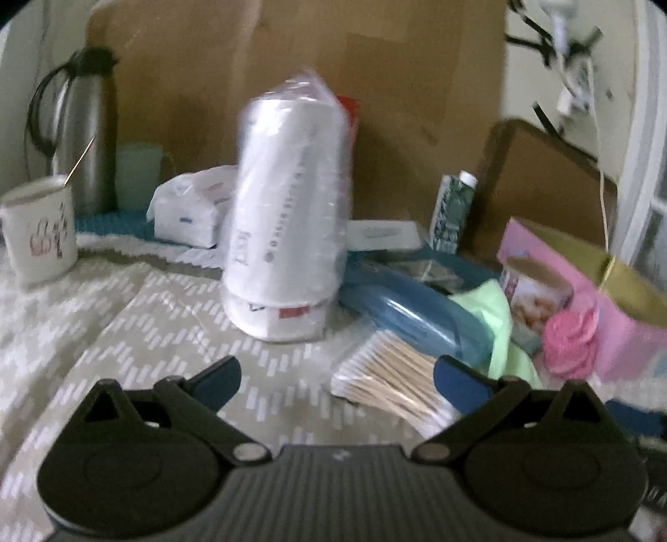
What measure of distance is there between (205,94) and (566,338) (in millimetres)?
558

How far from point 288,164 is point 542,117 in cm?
53.6

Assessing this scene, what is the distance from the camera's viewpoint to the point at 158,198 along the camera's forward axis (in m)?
0.283

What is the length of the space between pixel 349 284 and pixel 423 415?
0.116 metres

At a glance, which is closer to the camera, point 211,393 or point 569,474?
point 569,474

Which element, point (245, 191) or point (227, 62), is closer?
point (245, 191)

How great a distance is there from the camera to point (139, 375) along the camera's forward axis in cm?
14.5

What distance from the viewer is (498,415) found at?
0.231 ft

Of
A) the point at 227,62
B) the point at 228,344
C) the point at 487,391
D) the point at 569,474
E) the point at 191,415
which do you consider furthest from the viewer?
the point at 227,62

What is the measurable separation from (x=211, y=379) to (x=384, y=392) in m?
0.102

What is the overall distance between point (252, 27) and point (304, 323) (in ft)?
1.505

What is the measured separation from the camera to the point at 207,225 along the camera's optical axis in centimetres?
28.5

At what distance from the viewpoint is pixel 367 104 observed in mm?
412

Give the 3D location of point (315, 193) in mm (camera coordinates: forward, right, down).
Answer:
(171, -15, -53)

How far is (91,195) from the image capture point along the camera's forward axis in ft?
1.057

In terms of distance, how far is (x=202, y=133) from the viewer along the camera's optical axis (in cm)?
42.2

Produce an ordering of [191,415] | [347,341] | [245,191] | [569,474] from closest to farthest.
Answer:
[569,474] → [191,415] → [245,191] → [347,341]

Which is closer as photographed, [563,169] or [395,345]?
[395,345]

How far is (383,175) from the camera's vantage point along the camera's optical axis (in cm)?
46.8

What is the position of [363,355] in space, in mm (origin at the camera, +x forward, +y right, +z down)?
(194, 14, 44)

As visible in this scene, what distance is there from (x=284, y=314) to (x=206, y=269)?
0.116 m

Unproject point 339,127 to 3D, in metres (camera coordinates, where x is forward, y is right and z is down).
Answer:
(0.166, -0.001, -0.093)

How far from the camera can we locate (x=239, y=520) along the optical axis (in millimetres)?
39
